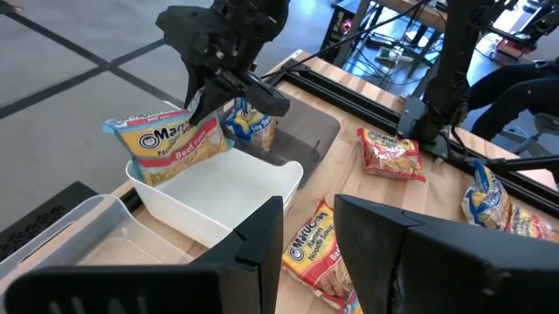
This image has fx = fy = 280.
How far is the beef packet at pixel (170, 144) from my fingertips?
~284mm
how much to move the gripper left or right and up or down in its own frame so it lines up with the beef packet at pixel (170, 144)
left 149mm, down 45mm
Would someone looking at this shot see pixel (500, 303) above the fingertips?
no
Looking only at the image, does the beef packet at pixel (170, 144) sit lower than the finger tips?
no
